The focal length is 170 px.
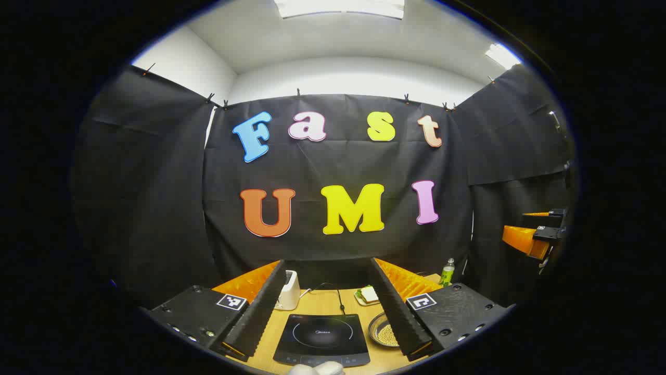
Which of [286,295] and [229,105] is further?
[229,105]

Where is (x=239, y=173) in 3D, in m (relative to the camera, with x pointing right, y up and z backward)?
(-0.513, 0.110, -0.818)

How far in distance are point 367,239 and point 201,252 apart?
3.016ft

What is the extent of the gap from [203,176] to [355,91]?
121.2 cm

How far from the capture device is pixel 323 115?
0.884m

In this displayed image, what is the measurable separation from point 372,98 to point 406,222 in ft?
2.981

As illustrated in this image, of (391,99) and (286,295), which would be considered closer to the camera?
(286,295)

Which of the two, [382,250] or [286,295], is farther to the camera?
[382,250]

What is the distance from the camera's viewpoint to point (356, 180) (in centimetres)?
86.2

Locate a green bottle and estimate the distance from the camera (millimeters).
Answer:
(447, 272), 524 millimeters

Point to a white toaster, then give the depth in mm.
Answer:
(289, 290), 514 mm

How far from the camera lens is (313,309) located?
547 millimetres

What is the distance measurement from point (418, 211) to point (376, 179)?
32.2 centimetres

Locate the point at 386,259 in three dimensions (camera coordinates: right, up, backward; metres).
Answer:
(0.307, -0.434, -0.824)

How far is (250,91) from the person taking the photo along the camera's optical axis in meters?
1.013

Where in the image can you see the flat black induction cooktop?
[322,338]

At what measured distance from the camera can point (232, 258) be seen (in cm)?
76.1

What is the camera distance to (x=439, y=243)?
0.800m

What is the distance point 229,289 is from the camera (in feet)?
0.253

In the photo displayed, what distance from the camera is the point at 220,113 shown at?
0.834 m
